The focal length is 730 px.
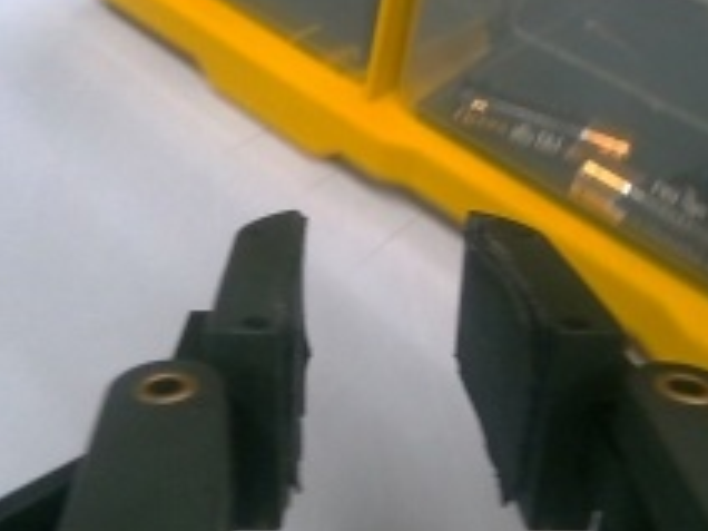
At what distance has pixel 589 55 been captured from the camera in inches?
6.54

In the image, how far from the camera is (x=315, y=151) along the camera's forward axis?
0.740 feet

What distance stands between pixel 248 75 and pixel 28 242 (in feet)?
0.278

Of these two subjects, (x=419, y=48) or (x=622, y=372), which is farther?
(x=419, y=48)

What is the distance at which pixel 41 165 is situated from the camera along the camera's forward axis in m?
0.212

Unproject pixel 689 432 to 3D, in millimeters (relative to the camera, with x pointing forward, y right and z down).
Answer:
(67, 30, 15)

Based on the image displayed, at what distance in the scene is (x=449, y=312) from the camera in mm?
198

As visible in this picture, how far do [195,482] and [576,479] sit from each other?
4.5 centimetres

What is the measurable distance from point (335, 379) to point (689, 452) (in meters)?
0.119

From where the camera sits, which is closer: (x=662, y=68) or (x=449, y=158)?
(x=662, y=68)

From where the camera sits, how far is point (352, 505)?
0.515 ft

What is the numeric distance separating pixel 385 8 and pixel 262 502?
0.477ft

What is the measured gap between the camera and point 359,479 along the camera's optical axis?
0.162 meters

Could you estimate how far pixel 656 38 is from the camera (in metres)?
0.154

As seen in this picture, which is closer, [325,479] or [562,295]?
[562,295]

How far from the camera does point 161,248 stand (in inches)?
7.77

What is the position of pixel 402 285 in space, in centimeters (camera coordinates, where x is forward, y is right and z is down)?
(20.1, 1.3, 0.5)

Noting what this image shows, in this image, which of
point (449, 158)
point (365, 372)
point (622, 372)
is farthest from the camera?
point (449, 158)

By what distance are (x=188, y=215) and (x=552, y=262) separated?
0.137 metres

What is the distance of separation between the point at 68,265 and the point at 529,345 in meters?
0.144

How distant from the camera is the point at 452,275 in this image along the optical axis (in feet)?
0.677

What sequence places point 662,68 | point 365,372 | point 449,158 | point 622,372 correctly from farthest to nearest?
1. point 449,158
2. point 365,372
3. point 662,68
4. point 622,372

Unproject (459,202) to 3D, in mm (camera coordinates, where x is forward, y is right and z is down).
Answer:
(203, 29, -18)
